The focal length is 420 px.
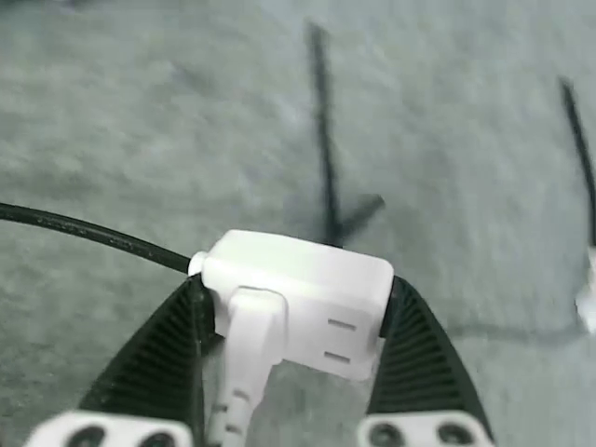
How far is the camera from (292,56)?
0.199m

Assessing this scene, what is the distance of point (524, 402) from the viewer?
0.315m

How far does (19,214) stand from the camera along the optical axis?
0.589 ft

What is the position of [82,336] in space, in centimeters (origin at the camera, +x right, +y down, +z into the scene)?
(-10.5, 5.3, 19.8)

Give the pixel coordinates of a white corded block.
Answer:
(298, 270)

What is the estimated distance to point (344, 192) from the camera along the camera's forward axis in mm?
224

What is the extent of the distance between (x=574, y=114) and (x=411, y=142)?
11.8 centimetres

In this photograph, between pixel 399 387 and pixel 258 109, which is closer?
pixel 399 387

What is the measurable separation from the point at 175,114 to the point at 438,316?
0.635 ft

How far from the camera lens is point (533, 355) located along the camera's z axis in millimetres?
307

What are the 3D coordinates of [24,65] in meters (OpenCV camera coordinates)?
(-0.113, -0.063, 0.168)

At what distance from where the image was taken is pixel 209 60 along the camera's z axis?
0.188 meters

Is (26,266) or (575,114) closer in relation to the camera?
(26,266)

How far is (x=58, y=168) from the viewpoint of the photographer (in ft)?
0.589

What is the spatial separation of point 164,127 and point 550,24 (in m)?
0.223

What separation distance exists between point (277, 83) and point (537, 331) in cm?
25.2

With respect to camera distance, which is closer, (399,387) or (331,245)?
(399,387)

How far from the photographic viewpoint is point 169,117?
189 millimetres
